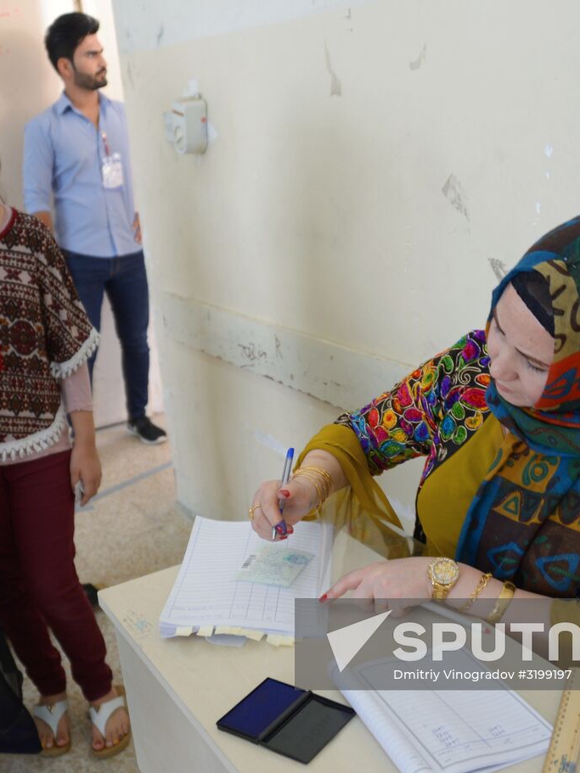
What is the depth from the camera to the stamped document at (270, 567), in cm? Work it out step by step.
Edges: (237, 578), (313, 556)
Physical size parallel to the image plane ≈ 12.2 cm
Size in the image = √((313 - 237)² + (578 - 556)²) = 79 px
Focal length ≈ 790 px
Distance = focal length · physical size / size in the image = 790 · 12.2 / 79 = 122.0 cm
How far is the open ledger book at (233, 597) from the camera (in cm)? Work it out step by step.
Edges: (174, 581), (331, 581)
Physical size parallel to the image plane ≈ 23.3 cm
Size in the image = 331 - 174 = 157 px
Distance = focal length · physical size / size in the image = 790 · 23.3 / 157 = 117.2 cm
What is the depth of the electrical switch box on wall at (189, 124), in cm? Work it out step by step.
Edges: (187, 96), (187, 154)
Physical size parallel to the image plane ≈ 16.1 cm
Size in the image = 154 - 96 = 58 px
Distance = focal length · physical size / size in the image = 790 · 16.1 / 58 = 219.3 cm
